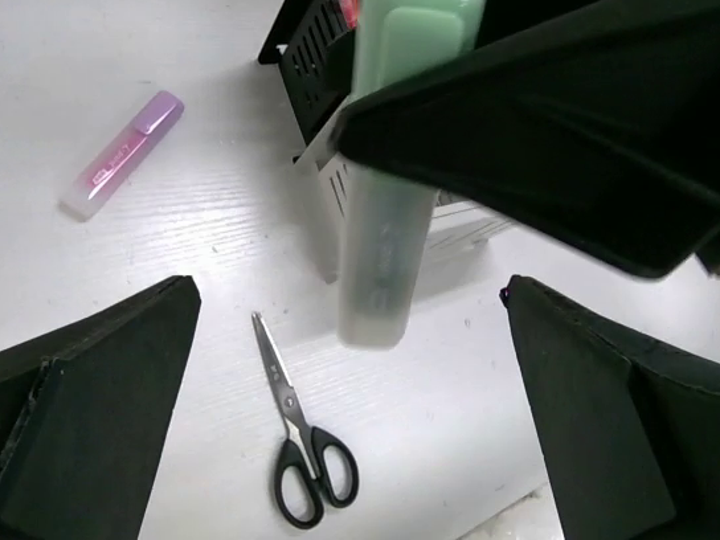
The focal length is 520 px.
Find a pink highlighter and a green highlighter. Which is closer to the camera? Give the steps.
Pink highlighter: pixel (98, 181), depth ≈ 36.7 cm
Green highlighter: pixel (422, 9), depth ≈ 9.3 cm
Comparison: 9.3 < 36.7
Answer: green highlighter
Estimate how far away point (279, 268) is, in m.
0.42
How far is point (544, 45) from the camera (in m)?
0.09
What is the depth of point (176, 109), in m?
0.41
